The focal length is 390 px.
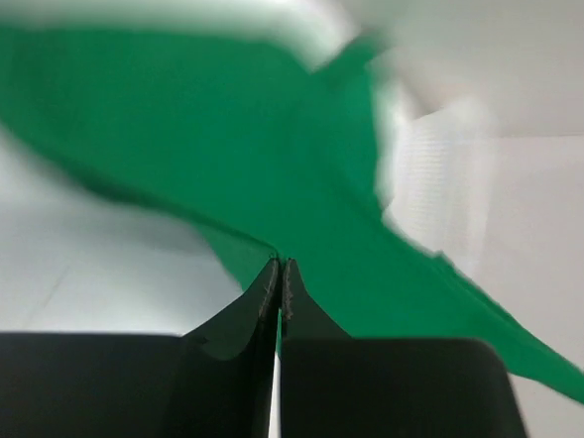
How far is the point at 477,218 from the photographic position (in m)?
0.880

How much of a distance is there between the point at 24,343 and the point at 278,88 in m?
0.453

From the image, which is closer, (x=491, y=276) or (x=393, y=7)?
(x=393, y=7)

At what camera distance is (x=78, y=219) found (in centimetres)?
30.2

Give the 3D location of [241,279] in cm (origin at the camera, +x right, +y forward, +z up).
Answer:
(-5.6, 43.5, -6.8)

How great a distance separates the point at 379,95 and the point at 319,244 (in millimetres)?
321

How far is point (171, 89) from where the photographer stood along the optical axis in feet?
1.165

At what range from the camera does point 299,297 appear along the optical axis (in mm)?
103

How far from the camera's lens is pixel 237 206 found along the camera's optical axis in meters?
0.404

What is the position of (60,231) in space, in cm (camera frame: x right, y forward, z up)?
(-17.4, 29.3, -0.9)

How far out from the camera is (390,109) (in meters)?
0.678

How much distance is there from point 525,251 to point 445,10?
541mm

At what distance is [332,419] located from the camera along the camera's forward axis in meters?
0.030

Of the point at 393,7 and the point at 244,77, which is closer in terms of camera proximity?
the point at 244,77

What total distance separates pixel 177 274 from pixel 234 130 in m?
0.158

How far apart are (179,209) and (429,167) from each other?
1.981ft

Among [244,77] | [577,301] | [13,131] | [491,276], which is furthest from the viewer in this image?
[491,276]

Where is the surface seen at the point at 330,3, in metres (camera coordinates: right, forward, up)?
(0.051, 0.513, 0.286)

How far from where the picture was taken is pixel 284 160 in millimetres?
458

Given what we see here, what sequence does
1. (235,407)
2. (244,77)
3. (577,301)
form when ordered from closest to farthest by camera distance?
(235,407) < (244,77) < (577,301)

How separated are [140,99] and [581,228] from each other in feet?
2.760

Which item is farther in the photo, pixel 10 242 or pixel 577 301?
pixel 577 301

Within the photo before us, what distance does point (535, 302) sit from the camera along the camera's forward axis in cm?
78.7
